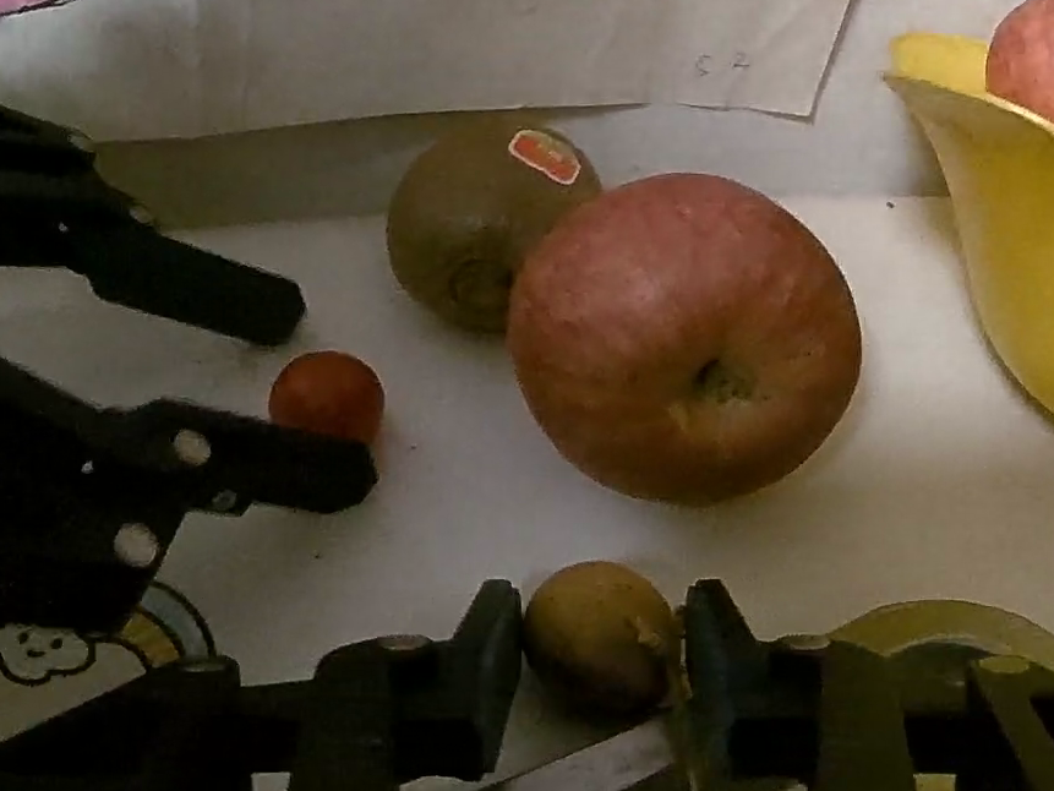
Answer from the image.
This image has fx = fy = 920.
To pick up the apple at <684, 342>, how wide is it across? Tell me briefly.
Maybe 2.6in.
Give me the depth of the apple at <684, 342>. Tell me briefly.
6.5in from the camera.
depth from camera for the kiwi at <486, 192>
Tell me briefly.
Approximately 8.3in.
